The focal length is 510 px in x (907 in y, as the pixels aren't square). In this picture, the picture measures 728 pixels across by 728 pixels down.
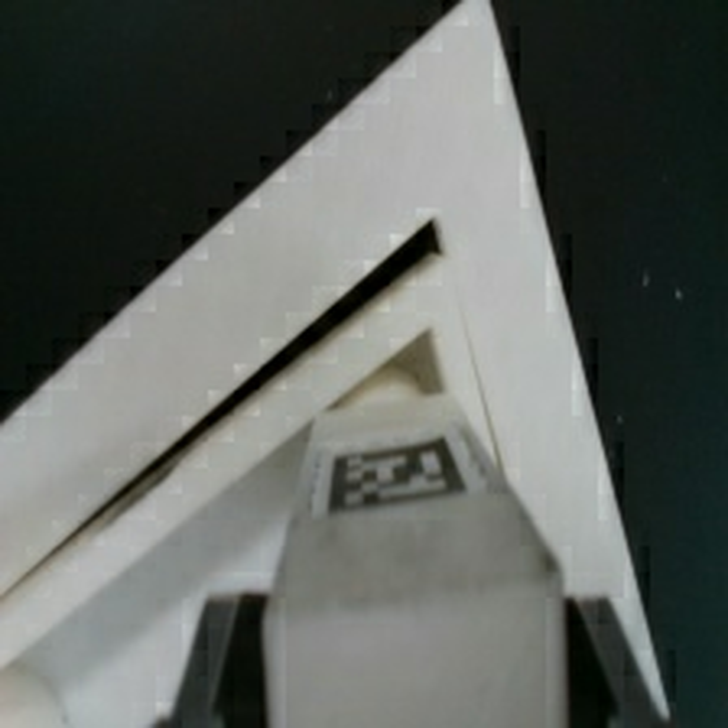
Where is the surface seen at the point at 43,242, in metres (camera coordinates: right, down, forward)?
(-0.092, -0.018, 0.145)

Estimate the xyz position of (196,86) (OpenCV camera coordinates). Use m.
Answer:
(-0.047, -0.041, 0.139)

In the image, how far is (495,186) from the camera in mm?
110

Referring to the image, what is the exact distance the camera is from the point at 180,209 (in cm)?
14.3

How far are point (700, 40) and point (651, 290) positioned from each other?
0.037 m

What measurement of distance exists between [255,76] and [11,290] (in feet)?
0.259

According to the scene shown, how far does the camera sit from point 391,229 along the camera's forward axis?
0.112 metres

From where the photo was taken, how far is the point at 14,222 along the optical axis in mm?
145

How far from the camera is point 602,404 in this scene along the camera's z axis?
141 millimetres

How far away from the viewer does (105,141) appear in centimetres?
14.2

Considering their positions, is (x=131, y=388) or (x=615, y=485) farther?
(x=615, y=485)

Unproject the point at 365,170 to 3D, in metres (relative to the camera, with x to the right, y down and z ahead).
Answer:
(-0.001, -0.023, 0.111)

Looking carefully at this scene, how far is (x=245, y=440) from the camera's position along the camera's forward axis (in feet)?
0.367

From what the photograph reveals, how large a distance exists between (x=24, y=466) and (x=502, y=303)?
113mm

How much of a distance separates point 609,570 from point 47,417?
13.0cm

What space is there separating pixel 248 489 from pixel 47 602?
47 millimetres

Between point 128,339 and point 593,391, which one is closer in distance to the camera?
point 128,339

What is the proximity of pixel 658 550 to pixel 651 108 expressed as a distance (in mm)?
68

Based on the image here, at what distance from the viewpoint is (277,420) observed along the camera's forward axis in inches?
4.23

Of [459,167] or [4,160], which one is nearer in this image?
[459,167]

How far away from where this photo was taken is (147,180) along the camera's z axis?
142mm
